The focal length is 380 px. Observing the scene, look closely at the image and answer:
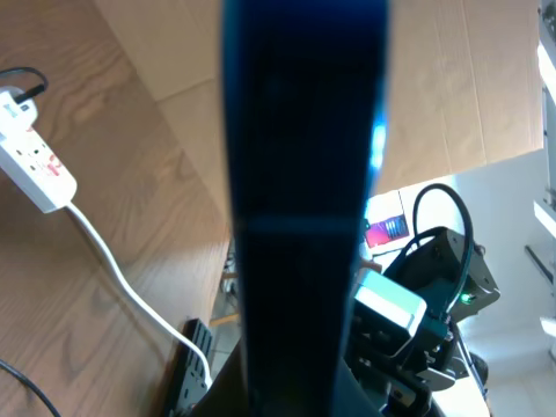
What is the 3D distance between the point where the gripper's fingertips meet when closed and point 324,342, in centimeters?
3.8

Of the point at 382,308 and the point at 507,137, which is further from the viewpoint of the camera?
the point at 507,137

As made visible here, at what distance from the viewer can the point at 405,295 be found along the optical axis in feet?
0.687

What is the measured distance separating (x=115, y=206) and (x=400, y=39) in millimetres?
604

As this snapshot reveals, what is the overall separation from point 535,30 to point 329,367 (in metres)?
0.862

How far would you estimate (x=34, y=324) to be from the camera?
1.412ft

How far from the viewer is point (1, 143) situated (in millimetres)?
432

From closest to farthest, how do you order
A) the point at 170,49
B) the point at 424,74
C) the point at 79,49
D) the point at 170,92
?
1. the point at 79,49
2. the point at 424,74
3. the point at 170,49
4. the point at 170,92

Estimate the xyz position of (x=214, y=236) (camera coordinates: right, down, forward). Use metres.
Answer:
(-0.156, 0.070, 0.938)

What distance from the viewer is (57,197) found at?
482mm

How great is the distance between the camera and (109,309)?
542mm

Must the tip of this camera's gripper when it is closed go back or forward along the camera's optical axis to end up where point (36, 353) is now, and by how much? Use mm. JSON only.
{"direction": "forward", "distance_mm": 326}

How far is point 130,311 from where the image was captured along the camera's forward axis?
58.2cm

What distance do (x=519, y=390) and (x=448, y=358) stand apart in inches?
225.19

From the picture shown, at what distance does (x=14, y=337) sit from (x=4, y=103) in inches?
9.92

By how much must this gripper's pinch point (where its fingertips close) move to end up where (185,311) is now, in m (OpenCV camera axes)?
(-0.178, 0.163, 0.630)

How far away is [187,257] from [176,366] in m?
0.222

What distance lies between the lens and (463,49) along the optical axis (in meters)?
0.713

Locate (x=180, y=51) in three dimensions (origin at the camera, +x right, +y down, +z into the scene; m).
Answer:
(-0.207, -0.331, 0.798)

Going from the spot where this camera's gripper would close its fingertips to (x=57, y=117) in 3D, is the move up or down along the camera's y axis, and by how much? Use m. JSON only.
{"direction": "up", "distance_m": 0.168}

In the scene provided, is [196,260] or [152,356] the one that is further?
[196,260]

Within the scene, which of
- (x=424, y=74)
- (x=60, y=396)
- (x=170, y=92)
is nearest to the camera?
(x=60, y=396)

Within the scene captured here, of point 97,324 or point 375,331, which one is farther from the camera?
point 97,324

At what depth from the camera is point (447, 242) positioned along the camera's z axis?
29.2 cm

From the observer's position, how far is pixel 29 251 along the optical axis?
45.1cm

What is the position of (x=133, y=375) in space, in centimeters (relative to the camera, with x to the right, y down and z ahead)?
(-20.9, 24.3, 54.7)

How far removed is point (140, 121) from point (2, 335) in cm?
49.5
